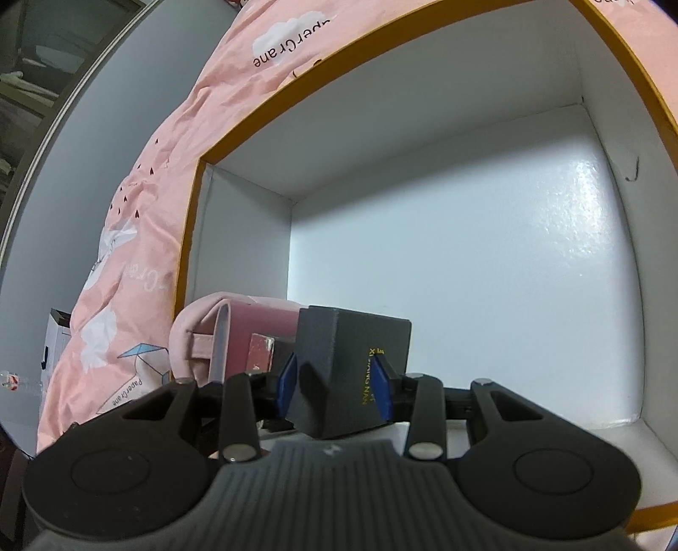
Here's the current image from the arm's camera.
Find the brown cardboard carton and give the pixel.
I can't spot any brown cardboard carton.

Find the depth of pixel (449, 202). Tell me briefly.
Estimated at 8.4 inches.

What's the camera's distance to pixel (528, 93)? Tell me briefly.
It's 6.1 inches away.

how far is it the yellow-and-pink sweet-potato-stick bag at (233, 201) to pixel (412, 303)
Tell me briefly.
I don't see the yellow-and-pink sweet-potato-stick bag anywhere in the frame.

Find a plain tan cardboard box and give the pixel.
I can't answer that: there isn't a plain tan cardboard box in the photo.

